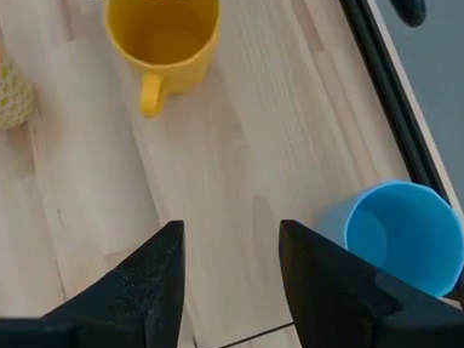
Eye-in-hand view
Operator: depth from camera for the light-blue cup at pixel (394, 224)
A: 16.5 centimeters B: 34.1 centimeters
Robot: B: 34.1 centimeters
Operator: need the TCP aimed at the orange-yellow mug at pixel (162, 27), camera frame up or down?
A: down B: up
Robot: B: up
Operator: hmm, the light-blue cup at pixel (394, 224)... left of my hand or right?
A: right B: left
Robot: A: right
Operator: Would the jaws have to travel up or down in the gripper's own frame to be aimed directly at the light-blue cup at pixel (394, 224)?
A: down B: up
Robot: A: down
